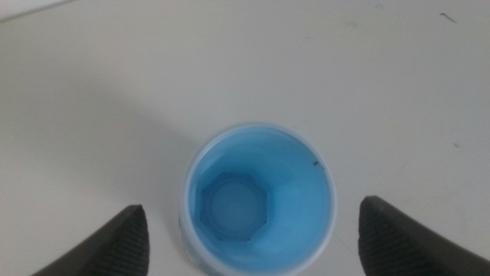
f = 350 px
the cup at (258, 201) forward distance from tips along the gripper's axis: 4 inches
